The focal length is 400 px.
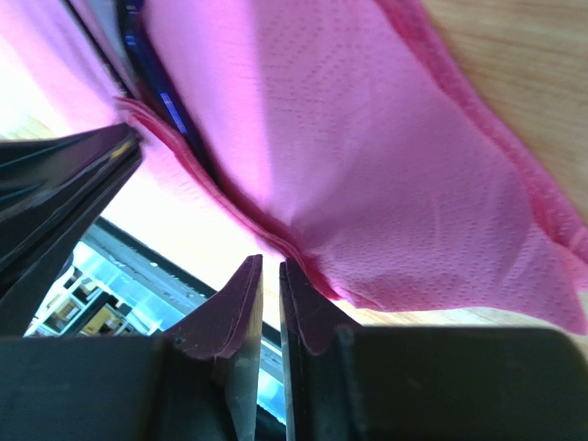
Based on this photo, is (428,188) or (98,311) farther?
(98,311)

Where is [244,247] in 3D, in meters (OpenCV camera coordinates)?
(-0.024, 0.013, 0.191)

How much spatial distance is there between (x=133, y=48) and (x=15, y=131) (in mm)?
253

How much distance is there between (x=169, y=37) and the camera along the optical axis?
0.338 feet

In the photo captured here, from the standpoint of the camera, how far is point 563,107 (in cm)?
6.4

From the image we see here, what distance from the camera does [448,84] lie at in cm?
7.0

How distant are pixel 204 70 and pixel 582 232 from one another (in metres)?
0.093

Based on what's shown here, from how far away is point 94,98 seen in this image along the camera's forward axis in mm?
154

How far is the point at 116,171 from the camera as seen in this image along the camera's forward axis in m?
0.141

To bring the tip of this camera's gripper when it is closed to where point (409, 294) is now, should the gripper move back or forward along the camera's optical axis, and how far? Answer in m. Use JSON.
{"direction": "back", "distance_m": 0.028}

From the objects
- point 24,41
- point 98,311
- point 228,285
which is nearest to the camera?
point 228,285

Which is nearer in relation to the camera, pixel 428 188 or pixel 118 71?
pixel 428 188

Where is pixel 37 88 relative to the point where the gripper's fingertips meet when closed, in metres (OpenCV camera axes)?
(-0.116, -0.081, 0.035)

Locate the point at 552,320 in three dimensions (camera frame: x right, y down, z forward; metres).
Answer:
(0.059, 0.023, 0.093)

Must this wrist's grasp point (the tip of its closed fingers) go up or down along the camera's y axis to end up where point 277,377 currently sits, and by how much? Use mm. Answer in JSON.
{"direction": "down", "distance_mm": 141}

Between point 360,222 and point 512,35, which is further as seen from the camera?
point 360,222

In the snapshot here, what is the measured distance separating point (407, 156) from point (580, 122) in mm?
31

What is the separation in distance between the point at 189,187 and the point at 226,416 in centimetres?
12.5

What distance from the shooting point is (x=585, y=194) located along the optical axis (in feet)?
0.237

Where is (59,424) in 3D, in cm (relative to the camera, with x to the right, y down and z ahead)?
(-1.8, 1.5, 2.9)

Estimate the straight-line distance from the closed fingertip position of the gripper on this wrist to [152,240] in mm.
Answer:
175

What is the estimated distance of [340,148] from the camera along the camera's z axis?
9.7cm

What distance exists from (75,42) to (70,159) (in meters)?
0.040

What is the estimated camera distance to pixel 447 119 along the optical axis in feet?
0.247

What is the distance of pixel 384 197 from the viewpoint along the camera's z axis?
99 millimetres

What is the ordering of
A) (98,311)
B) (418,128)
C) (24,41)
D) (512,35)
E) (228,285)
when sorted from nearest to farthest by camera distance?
(512,35) → (418,128) → (228,285) → (24,41) → (98,311)

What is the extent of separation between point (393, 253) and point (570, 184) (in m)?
0.047
